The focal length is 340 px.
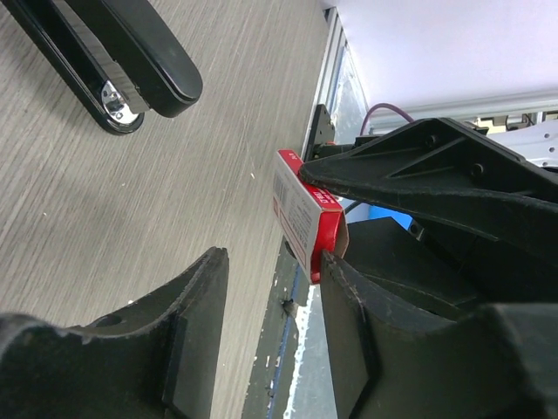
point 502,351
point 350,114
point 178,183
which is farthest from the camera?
point 350,114

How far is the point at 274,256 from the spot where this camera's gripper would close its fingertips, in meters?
0.271

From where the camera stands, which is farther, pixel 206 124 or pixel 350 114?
pixel 350 114

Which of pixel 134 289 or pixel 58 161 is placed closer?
pixel 58 161

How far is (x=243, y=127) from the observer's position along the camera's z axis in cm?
35.8

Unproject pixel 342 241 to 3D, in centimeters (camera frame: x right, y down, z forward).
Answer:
(2.6, 1.3, 14.5)

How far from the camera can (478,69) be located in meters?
0.676

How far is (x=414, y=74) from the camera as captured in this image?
2.344 feet

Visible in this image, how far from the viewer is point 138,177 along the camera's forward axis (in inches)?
9.50

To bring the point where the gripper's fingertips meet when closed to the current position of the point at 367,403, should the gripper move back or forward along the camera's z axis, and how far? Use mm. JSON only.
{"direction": "back", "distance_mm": 77}

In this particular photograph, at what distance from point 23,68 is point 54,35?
0.024m

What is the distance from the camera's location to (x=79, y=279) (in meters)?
0.204

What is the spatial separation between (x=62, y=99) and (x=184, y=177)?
4.15 inches

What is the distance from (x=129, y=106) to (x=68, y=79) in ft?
0.113

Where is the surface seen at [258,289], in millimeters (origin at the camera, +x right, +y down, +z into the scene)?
(-24, 88, 386)

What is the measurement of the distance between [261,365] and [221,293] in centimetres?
31.0

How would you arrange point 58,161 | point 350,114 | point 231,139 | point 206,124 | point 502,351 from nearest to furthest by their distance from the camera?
1. point 502,351
2. point 58,161
3. point 206,124
4. point 231,139
5. point 350,114

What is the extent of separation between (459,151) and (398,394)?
0.136 m

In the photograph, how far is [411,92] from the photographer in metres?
0.760

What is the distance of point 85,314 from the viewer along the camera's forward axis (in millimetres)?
207

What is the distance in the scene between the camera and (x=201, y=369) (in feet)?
0.303

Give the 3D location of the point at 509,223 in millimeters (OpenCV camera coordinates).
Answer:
(89, 5, 131)

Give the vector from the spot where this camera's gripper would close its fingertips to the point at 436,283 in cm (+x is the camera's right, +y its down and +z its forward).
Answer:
(8.1, 1.7, 1.9)

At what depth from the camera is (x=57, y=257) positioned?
0.633 feet

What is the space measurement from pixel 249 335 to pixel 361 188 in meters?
0.275

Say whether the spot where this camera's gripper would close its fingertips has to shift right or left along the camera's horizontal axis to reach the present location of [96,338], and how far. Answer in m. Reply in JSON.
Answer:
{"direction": "left", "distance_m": 0.020}

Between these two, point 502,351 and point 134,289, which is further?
point 134,289
